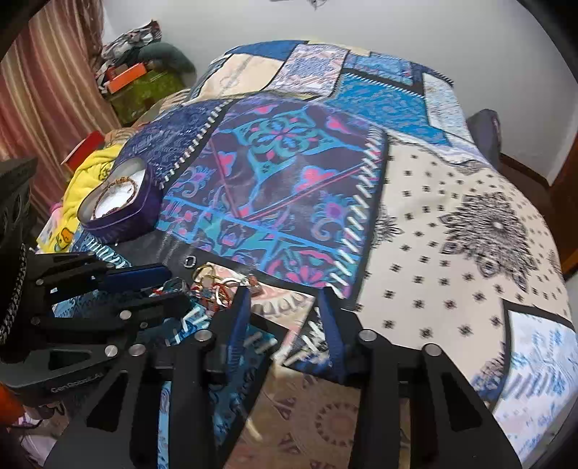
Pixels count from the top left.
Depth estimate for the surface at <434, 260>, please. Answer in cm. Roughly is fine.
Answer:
13 cm
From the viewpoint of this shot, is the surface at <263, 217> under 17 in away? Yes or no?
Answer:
yes
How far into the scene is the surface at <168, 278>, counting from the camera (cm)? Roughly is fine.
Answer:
16 cm
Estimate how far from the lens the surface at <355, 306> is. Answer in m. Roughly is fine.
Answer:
0.14 m
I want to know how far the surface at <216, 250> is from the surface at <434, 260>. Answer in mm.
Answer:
162 mm
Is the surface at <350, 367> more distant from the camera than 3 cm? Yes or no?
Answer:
yes
